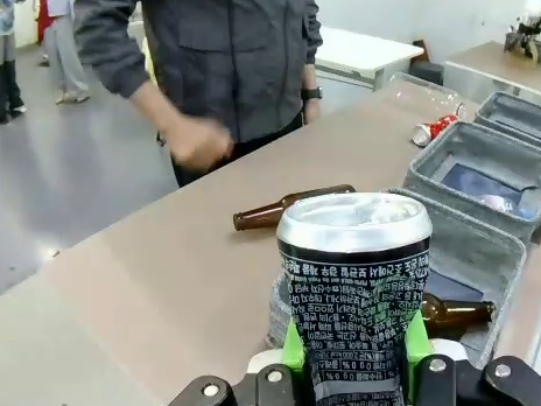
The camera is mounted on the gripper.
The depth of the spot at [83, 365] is 42.2 centimeters.
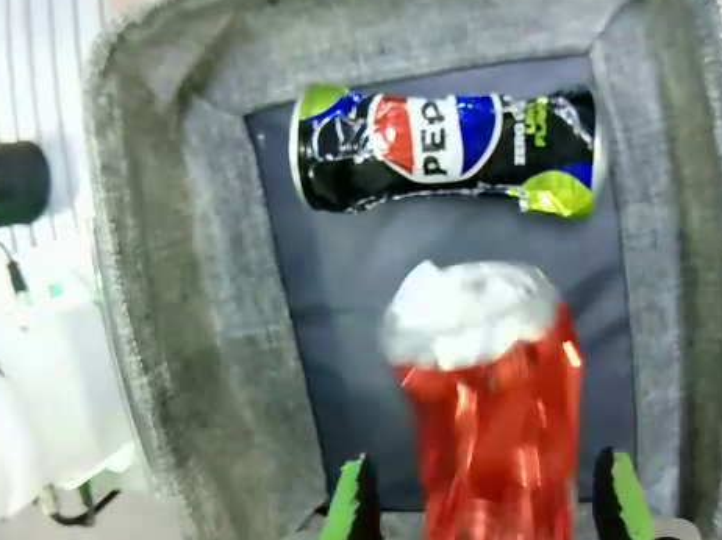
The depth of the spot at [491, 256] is 23.2 centimeters.
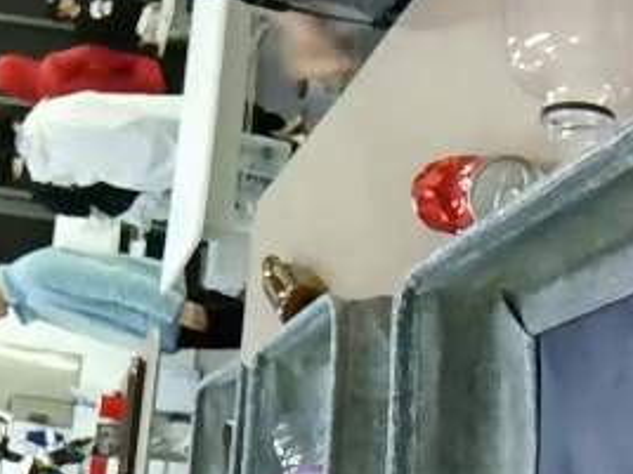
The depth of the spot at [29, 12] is 561.0 centimeters.
